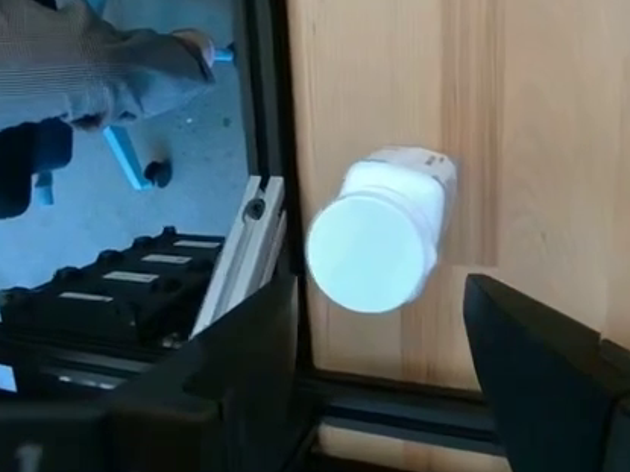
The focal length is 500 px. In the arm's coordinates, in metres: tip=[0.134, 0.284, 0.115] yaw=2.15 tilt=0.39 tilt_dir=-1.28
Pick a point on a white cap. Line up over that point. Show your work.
White cap: at (371, 255)
Where the gripper would land: (438, 233)
Error right in the picture ≈ -0.019 m
Error up in the picture ≈ -0.007 m
Picture right, in the arm's axes = (cos(yaw), sin(yaw)) = (cos(2.15), sin(2.15)) = (-0.547, 0.837)
Picture up, in the arm's axes = (-sin(yaw), cos(yaw)) = (-0.837, -0.547)
Move = error right · picture right + error up · picture up = -0.019 · (-0.547, 0.837) + (-0.007) · (-0.837, -0.547) = (0.016, -0.012) m
Goal = tip + move = (0.134, 0.284) + (0.016, -0.012) = (0.150, 0.272) m
Length of the move = √(0.016² + (-0.012)²) = 0.02000 m
Lined up before moving (within 0.02 m)? 0.02000 ≥ 0.02, so no
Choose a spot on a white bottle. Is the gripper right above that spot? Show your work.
White bottle: at (378, 226)
Where the gripper would land: (438, 233)
Error right in the picture ≈ -0.017 m
Error up in the picture ≈ 0.003 m
Picture right, in the arm's axes = (cos(yaw), sin(yaw)) = (cos(2.15), sin(2.15)) = (-0.547, 0.837)
Picture up, in the arm's axes = (-sin(yaw), cos(yaw)) = (-0.837, -0.547)
Move = error right · picture right + error up · picture up = -0.017 · (-0.547, 0.837) + 0.003 · (-0.837, -0.547) = (0.007, -0.016) m
Goal = tip + move = (0.134, 0.284) + (0.007, -0.016) = (0.141, 0.268) m
Length of the move = √(0.007² + (-0.016)²) = 0.017 m
Lined up (within 0.02 m)? 0.017 < 0.02, so yes
